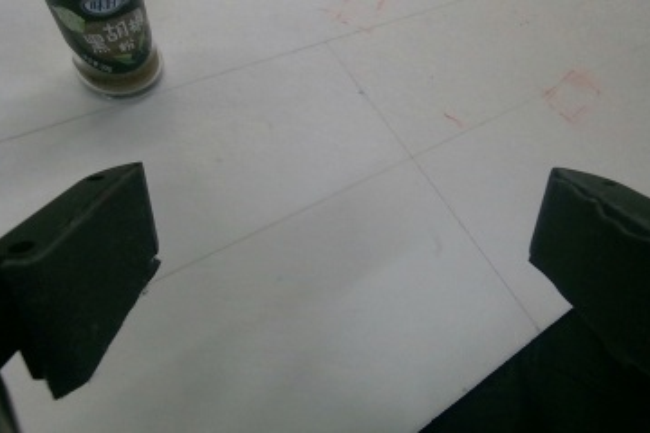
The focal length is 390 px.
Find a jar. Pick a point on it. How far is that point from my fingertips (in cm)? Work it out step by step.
Where the fingertips would meet: at (337, 199), depth: about 10.8 cm
Jar: at (107, 46), depth: about 16.9 cm
Ahead = object depth - fingertip depth = 16.9 - 10.8 = 6.1 cm
Right of the fingertips: about -9.7 cm
Down from the fingertips: about -7.0 cm
Distance = sqrt(ahead^2 + right^2 + down^2) = sqrt(6.1^2 + (-9.7)^2 + (-7.0)^2) = 13.4 cm
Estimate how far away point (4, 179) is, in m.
0.171
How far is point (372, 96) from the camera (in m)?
0.229
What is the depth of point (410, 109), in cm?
23.0
